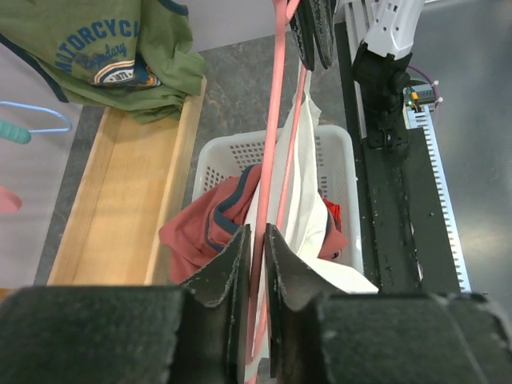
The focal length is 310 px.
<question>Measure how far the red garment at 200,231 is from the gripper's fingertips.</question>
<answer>around 348 millimetres</answer>
